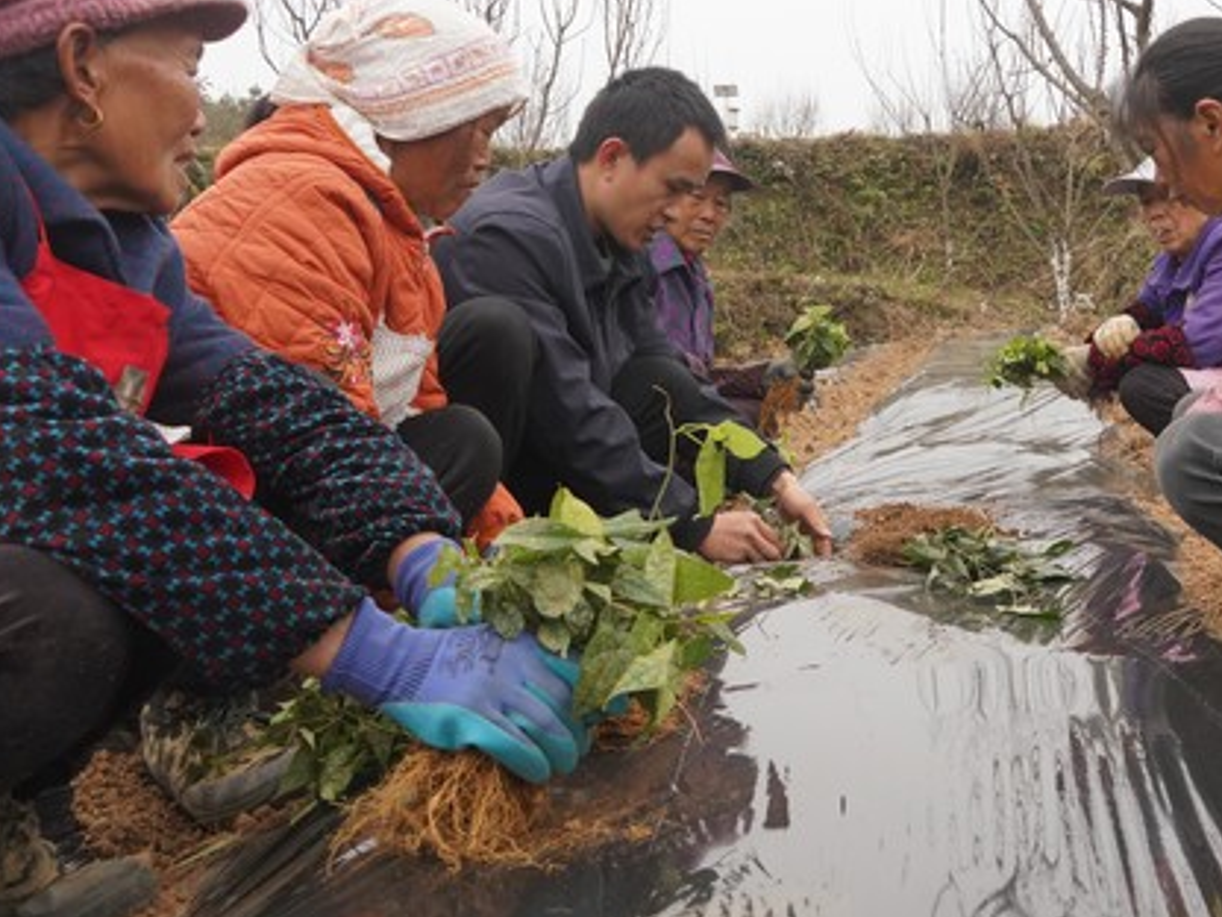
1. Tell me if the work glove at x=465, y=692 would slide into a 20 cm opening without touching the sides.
Yep
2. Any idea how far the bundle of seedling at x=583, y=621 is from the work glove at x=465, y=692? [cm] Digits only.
9.9
